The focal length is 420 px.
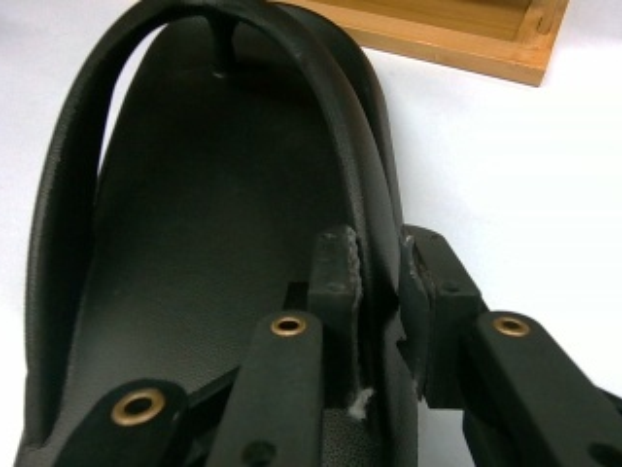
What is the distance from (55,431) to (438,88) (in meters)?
0.21

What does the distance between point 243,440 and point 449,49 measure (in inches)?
8.62

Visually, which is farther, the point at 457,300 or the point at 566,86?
the point at 566,86

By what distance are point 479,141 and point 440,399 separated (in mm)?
142

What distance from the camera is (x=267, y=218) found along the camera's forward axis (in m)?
0.16

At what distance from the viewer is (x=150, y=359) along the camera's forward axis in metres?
0.13

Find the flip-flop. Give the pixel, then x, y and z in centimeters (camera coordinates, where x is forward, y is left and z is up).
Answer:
[201, 242], at (16.4, 4.1, -0.3)

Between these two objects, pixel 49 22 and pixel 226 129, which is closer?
pixel 226 129

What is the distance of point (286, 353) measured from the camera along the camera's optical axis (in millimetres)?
64

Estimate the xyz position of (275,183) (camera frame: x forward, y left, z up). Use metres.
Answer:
(0.171, 0.014, 0.020)

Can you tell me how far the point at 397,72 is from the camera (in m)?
0.22

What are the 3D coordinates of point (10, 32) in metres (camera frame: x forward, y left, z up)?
(0.275, 0.186, 0.125)

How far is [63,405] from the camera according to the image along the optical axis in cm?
12.9

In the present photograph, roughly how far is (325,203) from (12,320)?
4.42 inches

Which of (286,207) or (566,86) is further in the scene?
(566,86)

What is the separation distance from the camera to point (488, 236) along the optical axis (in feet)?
0.51

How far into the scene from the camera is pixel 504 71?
20.8cm

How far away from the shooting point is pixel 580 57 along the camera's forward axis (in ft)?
0.72
